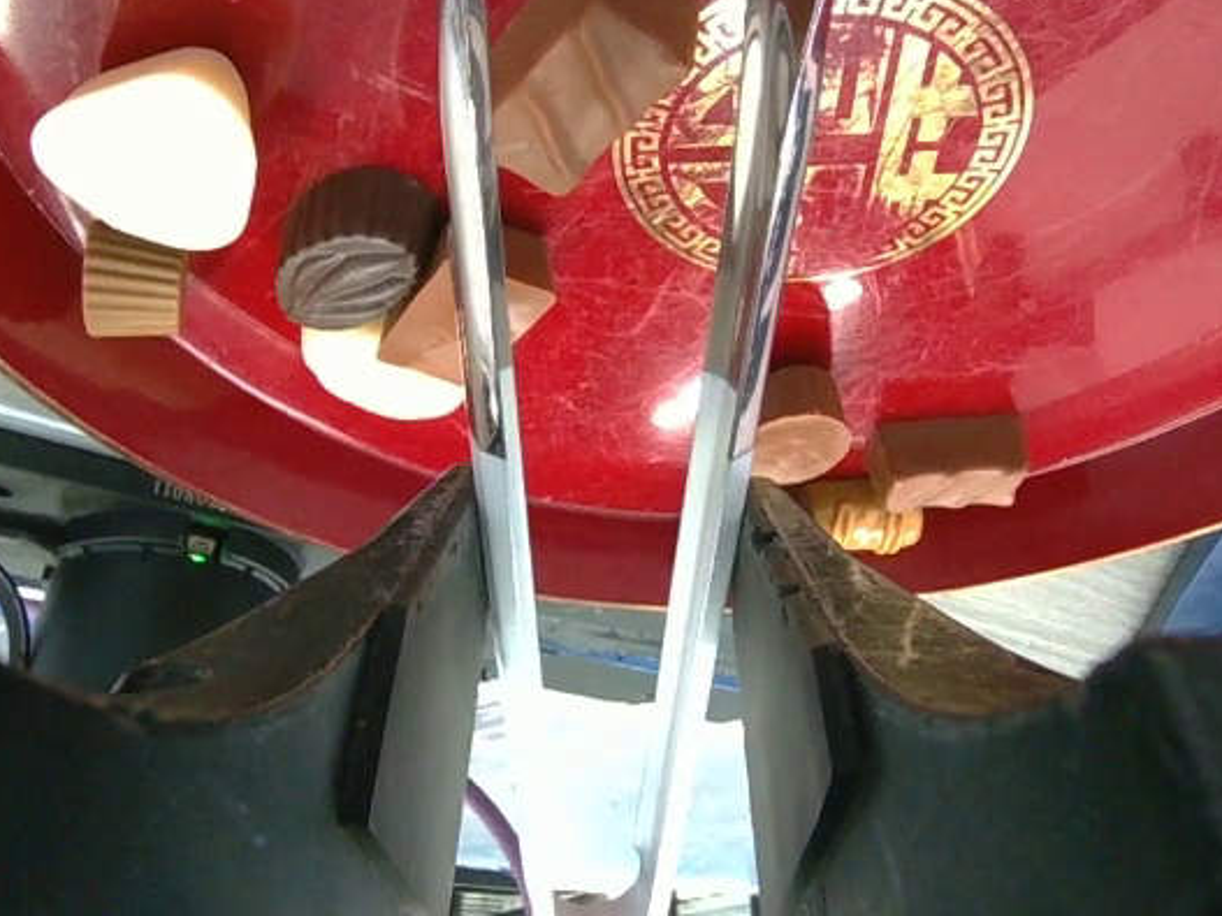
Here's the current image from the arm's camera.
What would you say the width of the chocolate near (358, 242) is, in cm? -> 2.6 cm
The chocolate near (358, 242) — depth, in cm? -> 17.1 cm
